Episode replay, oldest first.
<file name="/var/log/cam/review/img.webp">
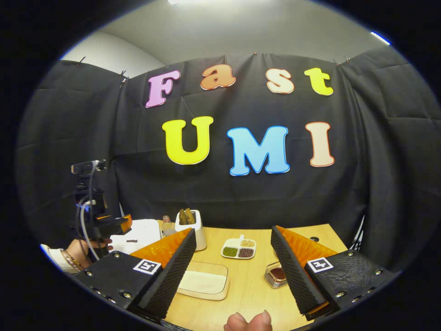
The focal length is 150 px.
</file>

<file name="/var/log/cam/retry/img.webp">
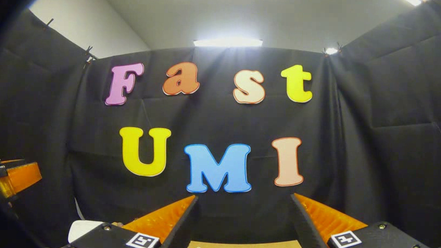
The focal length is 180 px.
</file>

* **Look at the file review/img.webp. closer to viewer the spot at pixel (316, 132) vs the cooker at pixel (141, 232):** The cooker at pixel (141, 232)
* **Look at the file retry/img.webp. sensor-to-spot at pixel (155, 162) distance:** 87 centimetres
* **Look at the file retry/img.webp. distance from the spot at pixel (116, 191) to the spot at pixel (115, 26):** 244 centimetres
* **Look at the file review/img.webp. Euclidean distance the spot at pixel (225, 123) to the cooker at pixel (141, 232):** 77 centimetres
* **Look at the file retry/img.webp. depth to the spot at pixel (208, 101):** 93 centimetres
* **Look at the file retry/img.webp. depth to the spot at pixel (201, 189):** 83 centimetres
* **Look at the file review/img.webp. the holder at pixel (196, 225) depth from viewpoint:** 62 centimetres
